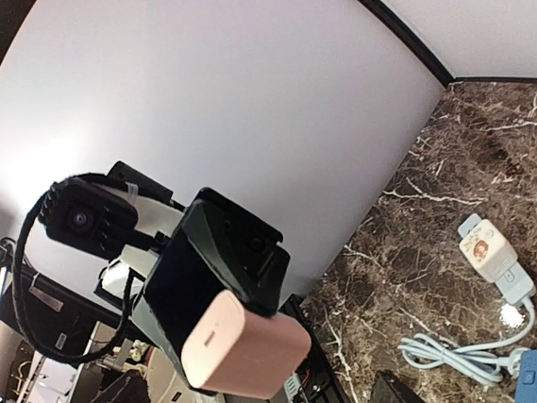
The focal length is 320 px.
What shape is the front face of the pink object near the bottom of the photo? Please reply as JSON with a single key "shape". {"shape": "rounded rectangle"}
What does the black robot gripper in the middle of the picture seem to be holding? a pale pink block-like object
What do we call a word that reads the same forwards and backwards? A word that reads the same in both directions is called a palindrome.
What's the left-right separation from the fingertips to the spot @ (487,252)? Roughly is fine. 287mm right
how far do I still have to push forward to be even with the spot @ (487,252)
Roughly is fine. 230mm
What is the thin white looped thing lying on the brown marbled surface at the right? a bundled cable
